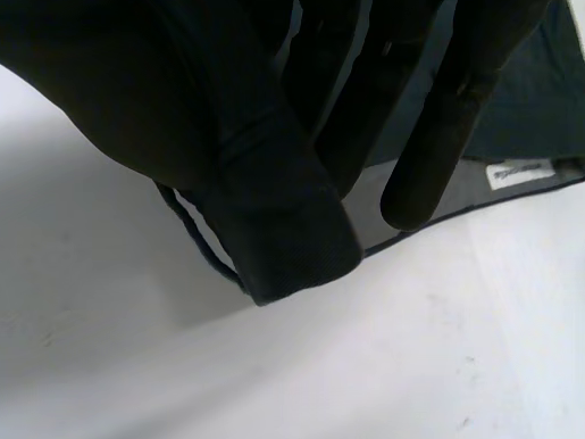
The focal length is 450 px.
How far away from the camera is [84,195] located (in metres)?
0.18

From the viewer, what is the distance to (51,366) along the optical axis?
161 millimetres

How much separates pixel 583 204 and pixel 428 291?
0.650ft

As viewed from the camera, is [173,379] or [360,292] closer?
[173,379]

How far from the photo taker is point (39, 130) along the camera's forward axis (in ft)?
0.56

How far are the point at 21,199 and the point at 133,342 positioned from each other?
7.0 centimetres

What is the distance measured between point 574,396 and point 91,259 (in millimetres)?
317

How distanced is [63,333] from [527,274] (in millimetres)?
286

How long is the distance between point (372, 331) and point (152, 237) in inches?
4.76

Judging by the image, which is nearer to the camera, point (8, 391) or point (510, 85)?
point (8, 391)

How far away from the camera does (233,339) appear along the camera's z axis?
0.643ft

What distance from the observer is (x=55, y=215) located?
17.0 cm

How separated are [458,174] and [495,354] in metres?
0.11

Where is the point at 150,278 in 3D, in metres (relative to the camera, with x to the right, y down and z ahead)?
(-0.059, 0.024, 0.183)

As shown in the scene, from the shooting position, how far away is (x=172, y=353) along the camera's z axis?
0.18 meters

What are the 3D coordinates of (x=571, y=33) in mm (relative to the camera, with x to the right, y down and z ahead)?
(251, -167, 410)

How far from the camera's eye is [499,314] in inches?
11.28

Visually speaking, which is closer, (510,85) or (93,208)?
(93,208)

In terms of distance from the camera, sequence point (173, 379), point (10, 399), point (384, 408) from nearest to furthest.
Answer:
point (10, 399) → point (173, 379) → point (384, 408)

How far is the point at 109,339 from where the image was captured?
17.1 cm

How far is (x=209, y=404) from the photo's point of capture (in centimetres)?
18.6

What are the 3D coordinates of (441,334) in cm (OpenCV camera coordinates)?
(8.4, 6.5, 25.7)

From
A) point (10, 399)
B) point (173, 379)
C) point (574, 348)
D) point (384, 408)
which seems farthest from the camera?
point (574, 348)
